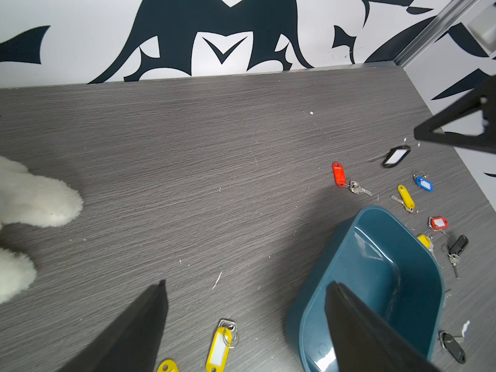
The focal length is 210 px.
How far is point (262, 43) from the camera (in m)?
0.423
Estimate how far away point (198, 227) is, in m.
0.310
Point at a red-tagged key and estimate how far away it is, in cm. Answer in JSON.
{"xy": [337, 168], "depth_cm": 42.3}
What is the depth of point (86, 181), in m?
0.293
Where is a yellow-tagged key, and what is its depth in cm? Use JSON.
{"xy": [223, 338], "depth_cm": 25.9}
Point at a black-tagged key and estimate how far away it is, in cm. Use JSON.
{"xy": [449, 343], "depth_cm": 35.0}
